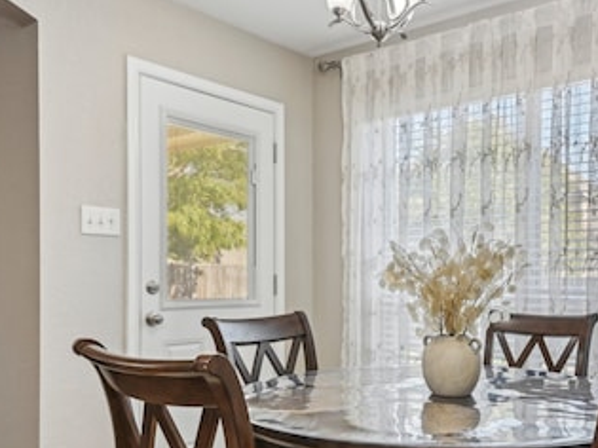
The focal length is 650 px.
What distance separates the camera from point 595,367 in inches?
102

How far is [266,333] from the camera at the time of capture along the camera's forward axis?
2470 mm

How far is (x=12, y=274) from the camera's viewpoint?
295 centimetres

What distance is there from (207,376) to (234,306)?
244cm

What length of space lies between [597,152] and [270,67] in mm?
1931

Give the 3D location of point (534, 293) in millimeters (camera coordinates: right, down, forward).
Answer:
(1079, 315, 2823)

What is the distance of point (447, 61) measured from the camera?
3.28 m

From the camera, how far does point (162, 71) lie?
130 inches

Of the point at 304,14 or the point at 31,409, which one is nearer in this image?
the point at 31,409

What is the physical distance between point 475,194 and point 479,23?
2.72ft

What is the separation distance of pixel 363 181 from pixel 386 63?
0.64 metres

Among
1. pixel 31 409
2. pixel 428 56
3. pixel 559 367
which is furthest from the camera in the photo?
pixel 428 56

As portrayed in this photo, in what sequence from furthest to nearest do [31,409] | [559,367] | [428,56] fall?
[428,56] → [31,409] → [559,367]

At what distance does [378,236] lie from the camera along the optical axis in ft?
11.5

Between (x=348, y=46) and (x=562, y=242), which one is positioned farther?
(x=348, y=46)

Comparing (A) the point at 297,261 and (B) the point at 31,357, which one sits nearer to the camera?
(B) the point at 31,357

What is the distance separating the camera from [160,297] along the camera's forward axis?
322 centimetres

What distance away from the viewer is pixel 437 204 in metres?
3.25

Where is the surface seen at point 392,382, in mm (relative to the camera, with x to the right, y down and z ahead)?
(308, 524, 2077)

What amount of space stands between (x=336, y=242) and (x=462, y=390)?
2.10 m

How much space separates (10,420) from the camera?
291cm

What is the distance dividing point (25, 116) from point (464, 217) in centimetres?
197

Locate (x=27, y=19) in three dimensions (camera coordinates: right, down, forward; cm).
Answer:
(-108, -82, 293)
